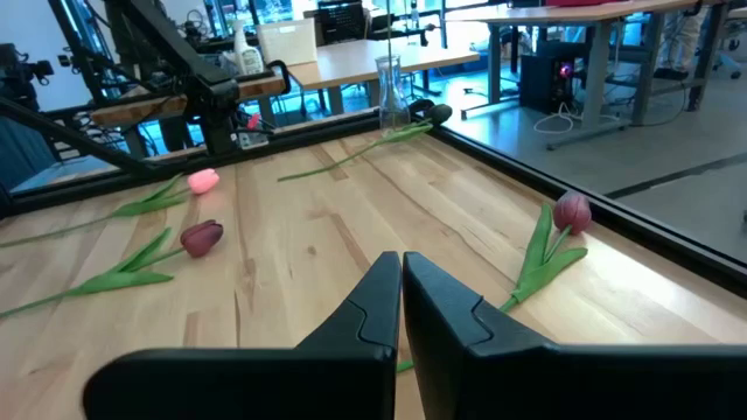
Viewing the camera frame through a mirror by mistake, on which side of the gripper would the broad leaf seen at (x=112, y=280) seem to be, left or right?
Right.

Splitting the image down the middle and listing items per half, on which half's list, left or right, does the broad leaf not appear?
Right.

